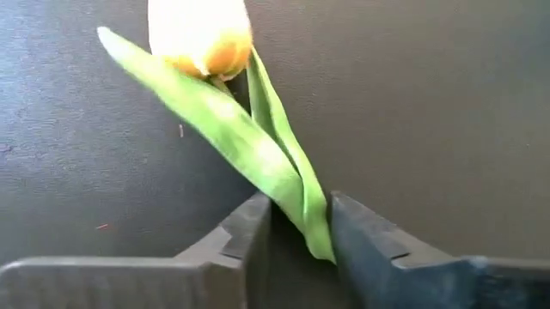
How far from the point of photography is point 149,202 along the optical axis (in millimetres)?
107

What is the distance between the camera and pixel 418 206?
0.116 m

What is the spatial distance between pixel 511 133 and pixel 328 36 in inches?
3.72

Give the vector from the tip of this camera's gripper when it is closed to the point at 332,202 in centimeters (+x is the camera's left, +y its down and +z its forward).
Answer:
(-0.9, -0.3, -1.2)

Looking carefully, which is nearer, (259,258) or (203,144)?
(259,258)

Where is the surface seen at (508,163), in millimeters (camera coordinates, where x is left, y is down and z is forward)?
(-103, 3, 123)

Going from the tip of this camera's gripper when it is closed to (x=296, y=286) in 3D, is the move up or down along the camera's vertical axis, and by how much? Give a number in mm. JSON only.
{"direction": "down", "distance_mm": 31}

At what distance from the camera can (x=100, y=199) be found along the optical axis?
4.16 inches

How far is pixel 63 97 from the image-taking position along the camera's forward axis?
11.0 cm

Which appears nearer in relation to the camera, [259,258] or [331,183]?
[259,258]

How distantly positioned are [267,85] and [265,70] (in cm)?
1.7

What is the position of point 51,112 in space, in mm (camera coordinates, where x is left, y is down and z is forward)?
(89, -18, 109)

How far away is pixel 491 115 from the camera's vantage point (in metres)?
0.126

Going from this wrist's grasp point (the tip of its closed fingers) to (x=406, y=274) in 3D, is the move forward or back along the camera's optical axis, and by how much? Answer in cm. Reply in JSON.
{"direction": "back", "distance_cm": 5.5}

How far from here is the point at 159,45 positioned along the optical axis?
9.0 cm

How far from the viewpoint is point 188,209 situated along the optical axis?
0.355ft

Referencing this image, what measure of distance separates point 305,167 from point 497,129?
0.312 ft

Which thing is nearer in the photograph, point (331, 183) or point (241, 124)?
point (241, 124)

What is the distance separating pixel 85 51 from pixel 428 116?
0.489 feet

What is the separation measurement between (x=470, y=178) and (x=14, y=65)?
0.196 m

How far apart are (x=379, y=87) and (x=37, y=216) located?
14.7cm

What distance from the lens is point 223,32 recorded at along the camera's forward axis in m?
0.084

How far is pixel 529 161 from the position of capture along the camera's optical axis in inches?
4.89

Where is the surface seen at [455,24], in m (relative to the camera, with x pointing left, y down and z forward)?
(-0.086, -0.064, 0.132)

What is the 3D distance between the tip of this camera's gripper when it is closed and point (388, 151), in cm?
4.4
